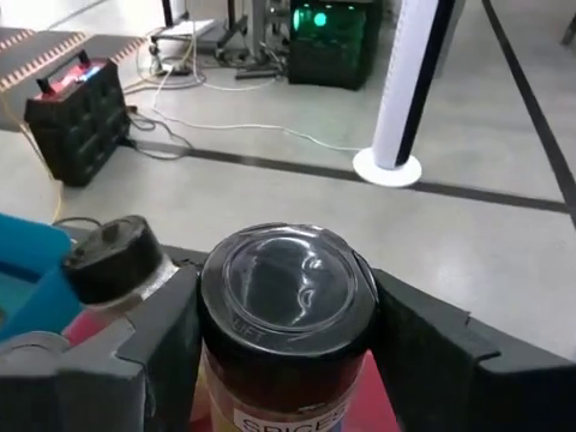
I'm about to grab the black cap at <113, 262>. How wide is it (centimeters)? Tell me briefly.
3.6 cm wide.
